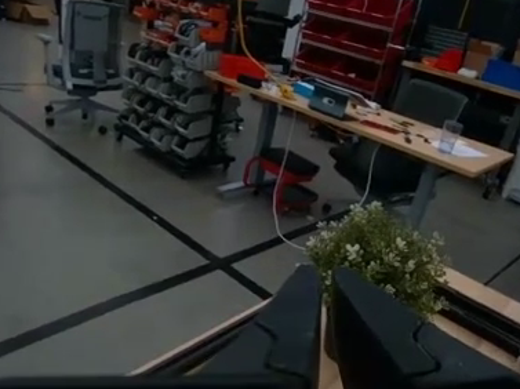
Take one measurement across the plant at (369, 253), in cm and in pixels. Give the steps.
True size ≈ 17.4 cm
Edge pixels: (308, 244), (444, 265)
Size in pixels = √((444 - 308)² + (265 - 244)²) = 138 px
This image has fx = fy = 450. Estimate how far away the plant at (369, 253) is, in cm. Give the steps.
Depth = focal length × true size / size in pixels = 450 × 17.4 / 138 = 56.7 cm
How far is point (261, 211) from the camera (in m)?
3.21
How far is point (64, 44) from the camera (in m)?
3.86
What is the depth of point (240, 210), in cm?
316.6
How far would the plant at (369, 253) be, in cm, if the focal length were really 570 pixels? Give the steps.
Depth = focal length × true size / size in pixels = 570 × 17.4 / 138 = 71.9 cm
